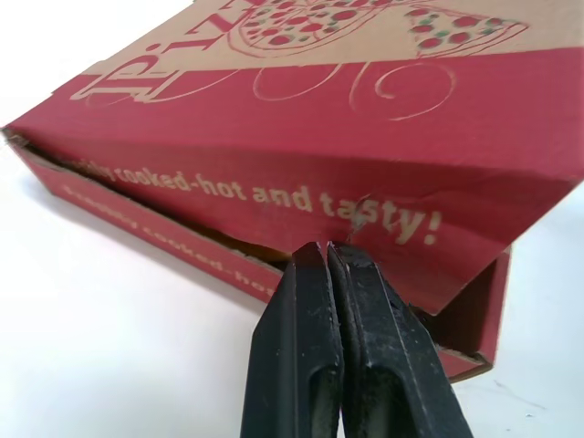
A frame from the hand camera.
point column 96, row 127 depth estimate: 133 mm
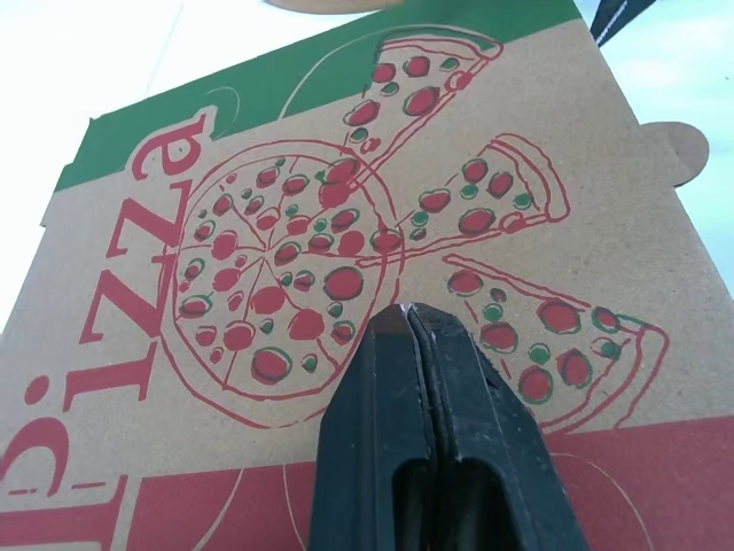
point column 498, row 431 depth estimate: 64 mm
